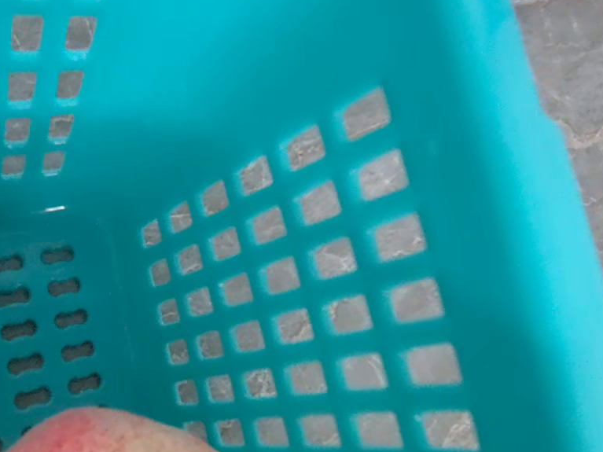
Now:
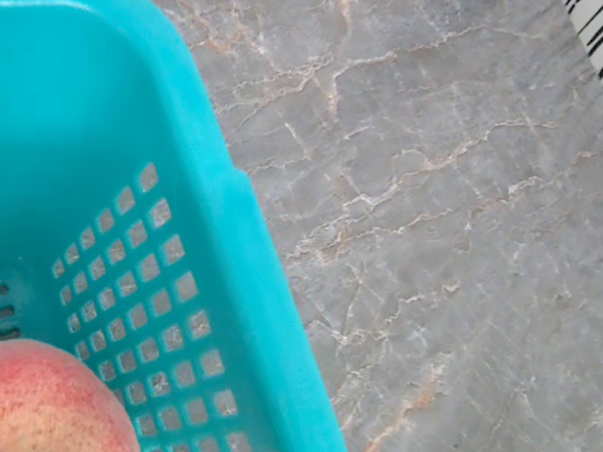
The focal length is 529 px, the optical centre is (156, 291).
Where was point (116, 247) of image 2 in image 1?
[270, 219]
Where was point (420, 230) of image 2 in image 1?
hidden
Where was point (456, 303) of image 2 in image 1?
hidden
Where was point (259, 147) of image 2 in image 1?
hidden
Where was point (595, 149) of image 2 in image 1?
out of view
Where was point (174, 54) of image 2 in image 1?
out of view
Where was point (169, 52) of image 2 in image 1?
out of view
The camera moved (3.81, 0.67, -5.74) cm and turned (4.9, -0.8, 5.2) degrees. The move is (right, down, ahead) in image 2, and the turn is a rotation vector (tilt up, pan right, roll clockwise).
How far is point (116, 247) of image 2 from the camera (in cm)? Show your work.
Match in image 1: (270, 219)
Lens distortion: small
With the camera's turn undone = (270, 219) rotated by (-4.9, 0.8, -5.2) degrees = (272, 254)
Parallax in x = 272 - 116 = 156 px
Pixels from centre = 272 - 156 = 116 px
Depth = (focal length * move right - pixels from centre * move ahead) / parallax = (529 * 3.81 - 116 * (-5.74)) / 156 = (2015.49 - (-665.84)) / 156 = 2681.33 / 156 = 17.2 cm
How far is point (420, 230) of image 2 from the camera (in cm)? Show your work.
Match in image 1: hidden, so can't triangulate
Estimated depth ≈ 30.6 cm
